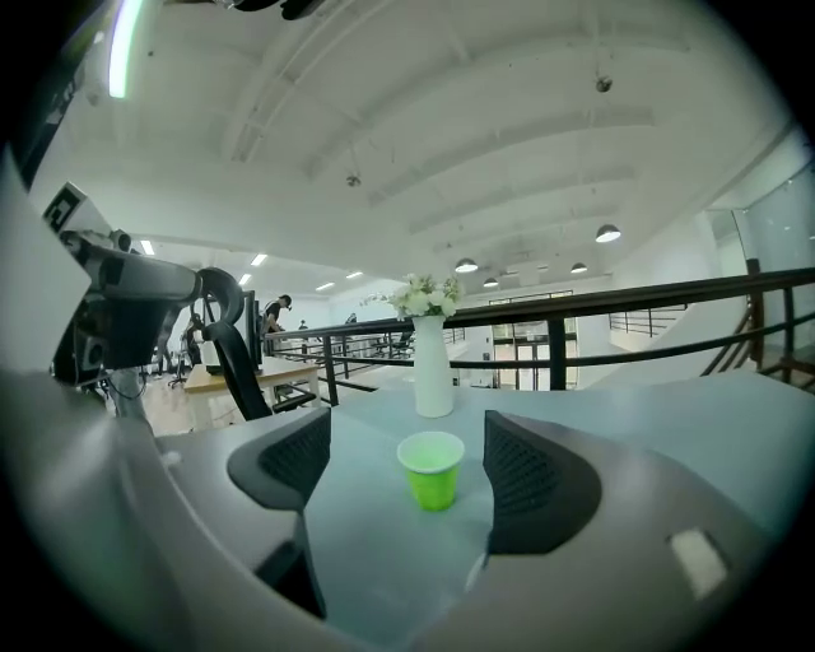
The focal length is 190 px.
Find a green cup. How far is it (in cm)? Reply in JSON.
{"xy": [431, 456], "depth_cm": 19.6}
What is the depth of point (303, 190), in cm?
267.1
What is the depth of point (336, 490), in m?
0.21
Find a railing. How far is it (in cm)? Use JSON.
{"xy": [550, 311], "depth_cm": 58.9}
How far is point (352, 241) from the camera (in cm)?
362.8
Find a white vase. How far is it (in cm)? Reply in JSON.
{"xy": [431, 366], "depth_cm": 43.8}
